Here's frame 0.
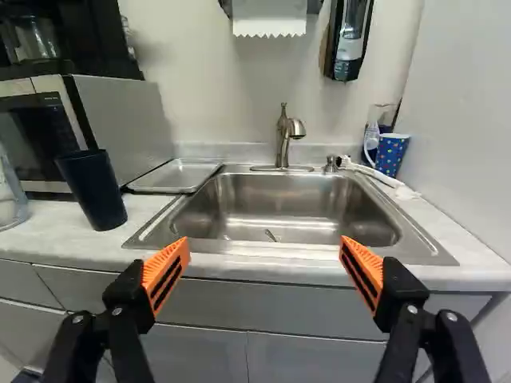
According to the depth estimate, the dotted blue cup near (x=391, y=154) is 64 centimetres from the camera.
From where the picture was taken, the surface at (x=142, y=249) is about 38 centimetres away.
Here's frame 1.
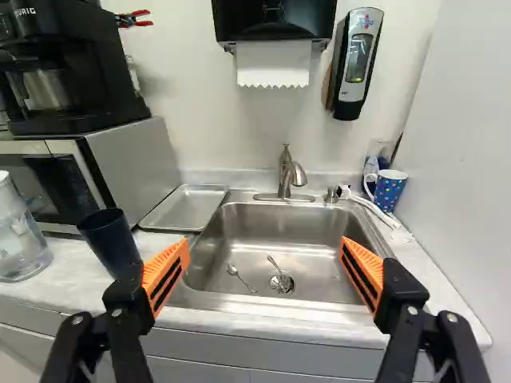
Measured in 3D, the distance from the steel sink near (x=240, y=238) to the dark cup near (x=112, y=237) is 50 centimetres.
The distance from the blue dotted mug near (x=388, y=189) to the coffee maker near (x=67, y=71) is 102 centimetres.
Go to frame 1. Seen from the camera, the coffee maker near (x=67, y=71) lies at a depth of 48 centimetres.
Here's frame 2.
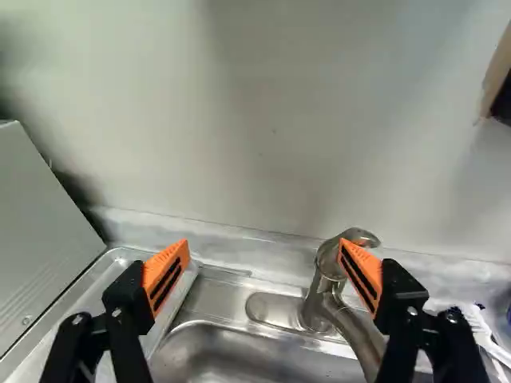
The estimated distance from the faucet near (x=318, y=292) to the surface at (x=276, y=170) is 19 centimetres.
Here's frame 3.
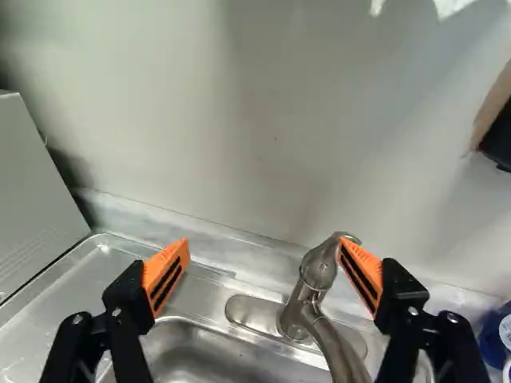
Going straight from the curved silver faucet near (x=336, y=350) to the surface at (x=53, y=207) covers 50 centimetres.
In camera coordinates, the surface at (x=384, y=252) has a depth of 34 centimetres.
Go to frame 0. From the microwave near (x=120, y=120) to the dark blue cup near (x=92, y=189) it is 28 centimetres.
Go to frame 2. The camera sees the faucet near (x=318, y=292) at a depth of 27 centimetres.
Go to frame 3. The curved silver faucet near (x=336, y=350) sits 17 centimetres from the camera.
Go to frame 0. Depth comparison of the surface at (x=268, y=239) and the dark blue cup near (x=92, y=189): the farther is the surface at (x=268, y=239).
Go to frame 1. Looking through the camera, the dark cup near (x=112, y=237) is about 41 centimetres away.
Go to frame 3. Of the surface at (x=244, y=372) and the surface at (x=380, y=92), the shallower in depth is the surface at (x=380, y=92).
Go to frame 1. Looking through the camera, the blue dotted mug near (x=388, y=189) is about 66 centimetres away.
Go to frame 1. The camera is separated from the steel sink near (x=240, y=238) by 84 centimetres.
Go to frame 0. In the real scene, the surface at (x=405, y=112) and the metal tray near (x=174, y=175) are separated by 86 centimetres, point to point.
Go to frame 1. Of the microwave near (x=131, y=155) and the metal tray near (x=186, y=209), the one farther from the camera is the metal tray.
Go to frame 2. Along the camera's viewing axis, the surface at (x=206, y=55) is 23 centimetres out.
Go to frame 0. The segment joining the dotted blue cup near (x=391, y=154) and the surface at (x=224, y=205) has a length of 63 centimetres.
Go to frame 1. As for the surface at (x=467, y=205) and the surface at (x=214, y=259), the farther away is the surface at (x=214, y=259).
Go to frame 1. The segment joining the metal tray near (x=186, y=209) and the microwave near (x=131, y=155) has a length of 26 centimetres.
